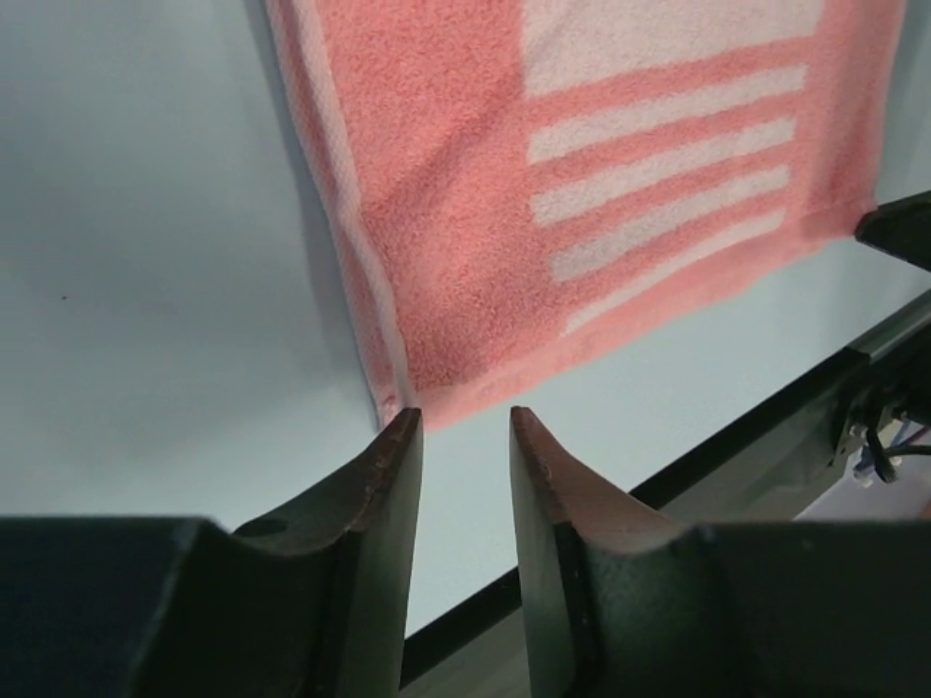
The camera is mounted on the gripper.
### how much distance between gripper fingers and the point near (437, 218)
About 5.2 centimetres.

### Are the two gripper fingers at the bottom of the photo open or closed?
They are open, with a gap between their tips.

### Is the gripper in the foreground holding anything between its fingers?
No, nothing is between them.

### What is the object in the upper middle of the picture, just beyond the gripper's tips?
It is a pink towel with pale stripes.

